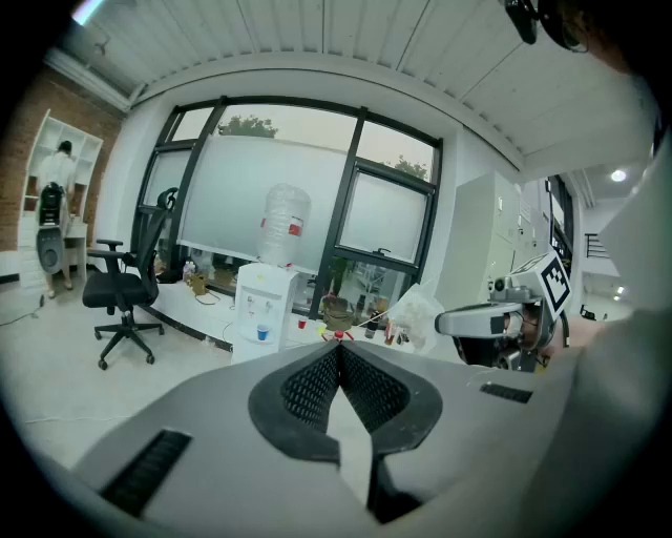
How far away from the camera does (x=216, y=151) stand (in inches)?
50.05

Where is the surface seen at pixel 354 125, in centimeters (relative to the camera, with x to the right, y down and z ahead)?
(17.9, -150.6, 134.3)

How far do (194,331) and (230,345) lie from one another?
1.288 feet

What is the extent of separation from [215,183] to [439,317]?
2047 mm

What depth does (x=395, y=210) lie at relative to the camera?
147.2cm

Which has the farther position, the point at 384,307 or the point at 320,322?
the point at 384,307

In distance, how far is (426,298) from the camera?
0.179m

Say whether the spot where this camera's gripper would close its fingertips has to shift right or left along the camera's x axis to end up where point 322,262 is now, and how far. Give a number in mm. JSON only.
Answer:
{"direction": "left", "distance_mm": 138}

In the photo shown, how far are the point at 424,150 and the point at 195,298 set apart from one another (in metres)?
2.799

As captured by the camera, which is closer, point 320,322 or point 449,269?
point 449,269

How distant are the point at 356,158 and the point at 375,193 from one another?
1.296ft

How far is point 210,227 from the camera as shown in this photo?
4.487ft

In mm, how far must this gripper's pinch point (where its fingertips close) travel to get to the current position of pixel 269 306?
826

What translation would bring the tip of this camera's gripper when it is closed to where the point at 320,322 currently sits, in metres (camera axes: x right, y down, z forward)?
(-0.161, 0.448, 1.295)

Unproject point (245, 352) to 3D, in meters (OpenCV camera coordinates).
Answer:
(-0.588, 0.543, 0.858)

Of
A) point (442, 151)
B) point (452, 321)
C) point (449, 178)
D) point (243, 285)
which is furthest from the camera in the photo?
point (442, 151)

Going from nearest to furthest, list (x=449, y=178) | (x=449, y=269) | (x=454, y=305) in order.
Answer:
1. (x=454, y=305)
2. (x=449, y=269)
3. (x=449, y=178)

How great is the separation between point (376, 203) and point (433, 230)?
2.091ft

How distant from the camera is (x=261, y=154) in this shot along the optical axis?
1.319 metres

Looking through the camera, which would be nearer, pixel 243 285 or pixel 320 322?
pixel 243 285

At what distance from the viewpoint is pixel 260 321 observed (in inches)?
34.34

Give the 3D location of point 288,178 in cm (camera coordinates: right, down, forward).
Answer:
(-46.9, -85.5, 136.1)

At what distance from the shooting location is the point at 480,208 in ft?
2.854

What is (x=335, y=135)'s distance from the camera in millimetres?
1343

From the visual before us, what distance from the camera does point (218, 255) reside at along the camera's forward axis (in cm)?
143.7

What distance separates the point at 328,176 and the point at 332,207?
318mm

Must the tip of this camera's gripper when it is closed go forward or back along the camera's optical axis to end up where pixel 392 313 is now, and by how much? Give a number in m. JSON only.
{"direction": "forward", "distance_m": 0.081}
